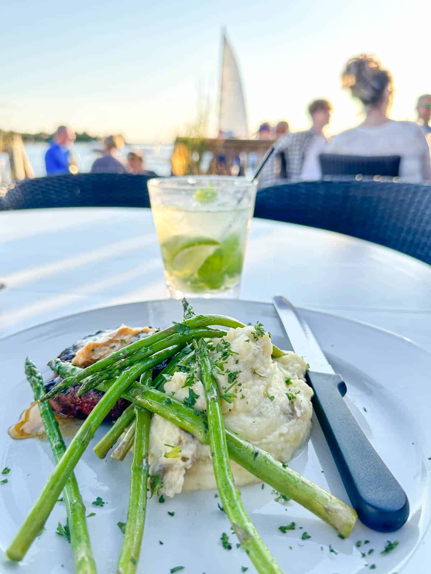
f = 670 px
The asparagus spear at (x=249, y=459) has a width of 11 millimetres.
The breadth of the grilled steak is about 72 millimetres.
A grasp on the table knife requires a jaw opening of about 18 millimetres.
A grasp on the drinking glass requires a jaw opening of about 77 millimetres.
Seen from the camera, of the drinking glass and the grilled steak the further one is the drinking glass.
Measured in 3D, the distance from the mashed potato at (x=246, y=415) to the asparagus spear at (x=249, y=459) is 38 millimetres.
